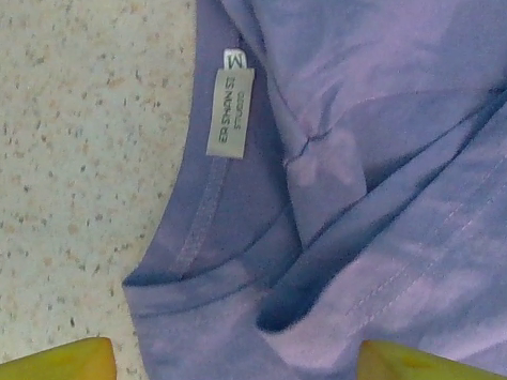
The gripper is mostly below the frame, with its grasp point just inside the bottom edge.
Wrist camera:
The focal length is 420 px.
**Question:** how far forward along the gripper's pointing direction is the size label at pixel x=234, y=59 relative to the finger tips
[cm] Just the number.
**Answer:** 13.0

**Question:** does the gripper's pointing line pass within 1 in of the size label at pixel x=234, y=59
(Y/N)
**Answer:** N

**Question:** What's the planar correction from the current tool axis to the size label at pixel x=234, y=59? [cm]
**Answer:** left 0.1, up 4.8

